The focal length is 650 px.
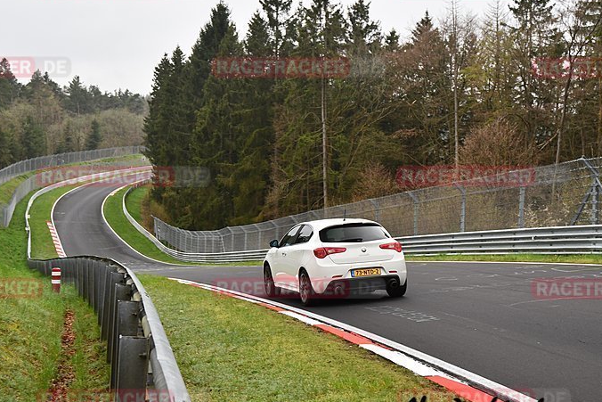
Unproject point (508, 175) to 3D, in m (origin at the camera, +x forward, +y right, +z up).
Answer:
(20.40, 6.51, 0.81)

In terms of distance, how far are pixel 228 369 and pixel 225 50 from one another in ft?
182

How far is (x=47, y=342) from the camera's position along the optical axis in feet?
31.5

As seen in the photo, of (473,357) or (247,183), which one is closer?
(473,357)

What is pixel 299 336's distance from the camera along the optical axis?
8328mm

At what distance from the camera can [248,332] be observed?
863 centimetres

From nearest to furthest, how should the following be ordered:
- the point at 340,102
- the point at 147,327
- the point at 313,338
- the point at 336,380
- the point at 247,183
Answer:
the point at 147,327 → the point at 336,380 → the point at 313,338 → the point at 340,102 → the point at 247,183

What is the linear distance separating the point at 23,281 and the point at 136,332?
11262 millimetres

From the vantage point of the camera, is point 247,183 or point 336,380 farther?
point 247,183

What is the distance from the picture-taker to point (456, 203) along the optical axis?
76.5ft

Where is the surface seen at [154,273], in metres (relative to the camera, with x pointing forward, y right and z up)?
(30.83, -6.96, -3.42)

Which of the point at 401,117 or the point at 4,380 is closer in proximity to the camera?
the point at 4,380

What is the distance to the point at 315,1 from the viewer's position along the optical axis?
39233mm

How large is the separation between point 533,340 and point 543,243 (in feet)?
39.9

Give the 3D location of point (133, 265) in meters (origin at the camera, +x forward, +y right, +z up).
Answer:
(44.47, -11.50, -4.39)

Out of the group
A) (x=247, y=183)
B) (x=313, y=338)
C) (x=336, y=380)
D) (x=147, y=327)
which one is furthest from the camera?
(x=247, y=183)

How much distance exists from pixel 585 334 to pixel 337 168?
37482 mm

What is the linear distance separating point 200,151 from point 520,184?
138 feet

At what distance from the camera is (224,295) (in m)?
14.4

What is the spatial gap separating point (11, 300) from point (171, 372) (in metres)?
8.80

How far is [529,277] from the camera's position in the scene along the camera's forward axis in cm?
1310

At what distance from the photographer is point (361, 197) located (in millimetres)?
39786

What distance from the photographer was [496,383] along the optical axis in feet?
18.7
